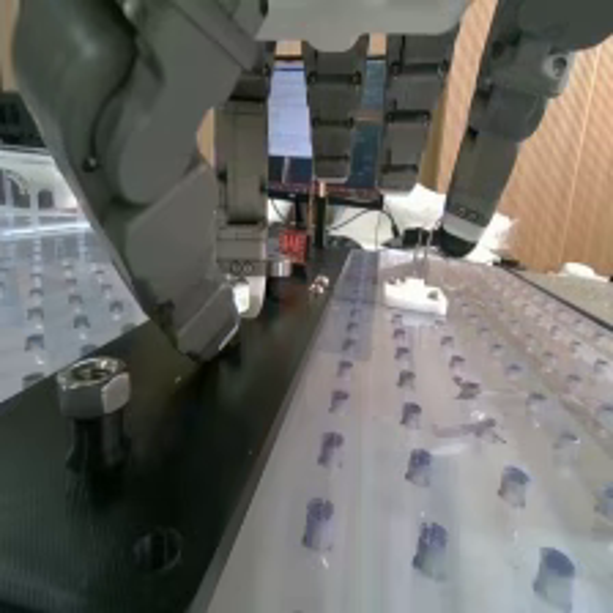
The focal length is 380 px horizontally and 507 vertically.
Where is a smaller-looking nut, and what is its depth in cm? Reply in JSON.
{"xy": [91, 387], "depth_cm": 7.4}
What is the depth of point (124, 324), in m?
0.174
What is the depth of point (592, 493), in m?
0.094
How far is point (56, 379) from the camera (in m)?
0.107
